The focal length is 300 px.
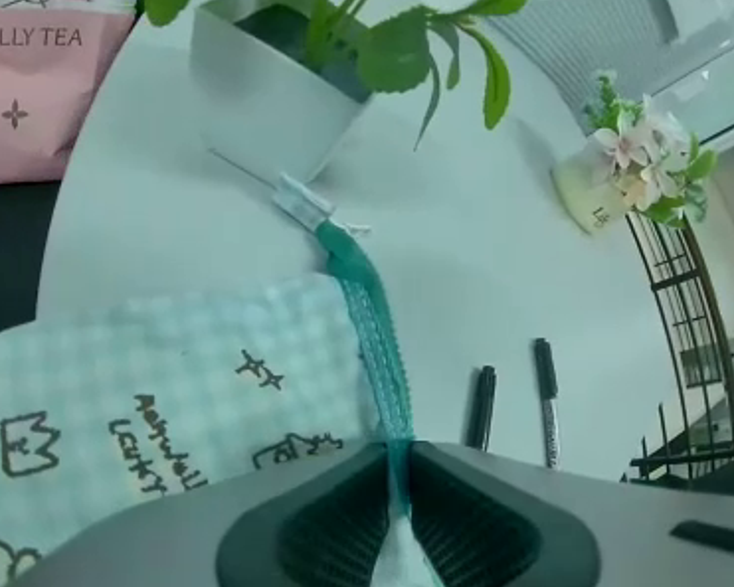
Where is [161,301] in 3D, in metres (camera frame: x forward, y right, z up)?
(0.095, -0.072, -0.002)

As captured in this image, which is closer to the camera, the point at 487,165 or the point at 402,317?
the point at 402,317

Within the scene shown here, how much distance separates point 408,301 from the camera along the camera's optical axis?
0.159m

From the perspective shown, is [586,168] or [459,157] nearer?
[459,157]

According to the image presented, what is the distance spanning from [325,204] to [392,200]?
6.0 cm

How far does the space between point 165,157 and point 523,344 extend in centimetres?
24.5

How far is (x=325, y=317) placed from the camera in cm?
13.0

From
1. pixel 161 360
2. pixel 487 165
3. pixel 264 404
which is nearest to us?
pixel 161 360

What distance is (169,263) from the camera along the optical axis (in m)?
0.106

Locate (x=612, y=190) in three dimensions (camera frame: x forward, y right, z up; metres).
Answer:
(0.300, 0.309, 0.135)

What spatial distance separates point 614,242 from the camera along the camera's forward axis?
0.477 meters

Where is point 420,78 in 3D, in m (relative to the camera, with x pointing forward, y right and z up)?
(0.081, 0.015, 0.067)

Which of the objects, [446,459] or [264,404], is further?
[264,404]

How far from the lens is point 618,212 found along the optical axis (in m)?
0.327

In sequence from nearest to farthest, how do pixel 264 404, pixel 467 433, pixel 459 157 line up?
pixel 264 404 → pixel 467 433 → pixel 459 157

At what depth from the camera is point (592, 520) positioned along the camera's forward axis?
45 mm

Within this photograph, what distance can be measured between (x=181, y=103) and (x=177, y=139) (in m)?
0.026

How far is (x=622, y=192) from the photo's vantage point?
0.293 metres

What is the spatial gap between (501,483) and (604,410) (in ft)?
0.952

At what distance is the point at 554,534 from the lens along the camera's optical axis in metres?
0.044

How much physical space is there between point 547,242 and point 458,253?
6.24 inches

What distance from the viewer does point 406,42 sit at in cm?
6.1

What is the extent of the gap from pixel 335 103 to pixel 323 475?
115 mm
